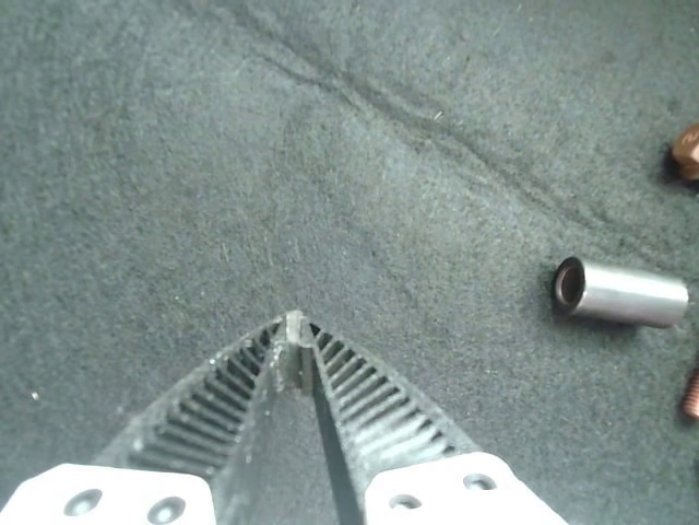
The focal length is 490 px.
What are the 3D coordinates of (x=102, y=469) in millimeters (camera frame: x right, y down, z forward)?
(-38, 31, 75)

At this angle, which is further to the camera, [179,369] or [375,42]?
[375,42]

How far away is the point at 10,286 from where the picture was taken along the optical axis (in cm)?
13.5

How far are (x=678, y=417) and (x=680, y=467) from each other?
1.5 cm

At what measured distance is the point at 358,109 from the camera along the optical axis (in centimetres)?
15.6

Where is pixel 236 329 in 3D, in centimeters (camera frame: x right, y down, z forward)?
(-3.3, 1.9, 14.1)

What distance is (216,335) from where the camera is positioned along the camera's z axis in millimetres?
140

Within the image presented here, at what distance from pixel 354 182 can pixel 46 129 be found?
90 mm

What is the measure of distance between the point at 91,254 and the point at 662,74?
0.20m

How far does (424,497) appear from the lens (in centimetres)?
7.4

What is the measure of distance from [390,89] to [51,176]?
10.4 cm

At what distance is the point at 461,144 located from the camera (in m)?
0.16

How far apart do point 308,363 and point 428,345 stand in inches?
1.83

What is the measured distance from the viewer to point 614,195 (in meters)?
0.16

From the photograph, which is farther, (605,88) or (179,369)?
(605,88)

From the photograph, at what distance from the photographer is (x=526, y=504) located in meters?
0.07

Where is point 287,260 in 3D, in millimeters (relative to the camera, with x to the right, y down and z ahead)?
(-19, 0, 146)

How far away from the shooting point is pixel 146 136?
0.478ft

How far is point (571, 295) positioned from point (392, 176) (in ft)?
0.21

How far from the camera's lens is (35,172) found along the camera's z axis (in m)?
0.14

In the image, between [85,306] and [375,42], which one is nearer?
[85,306]
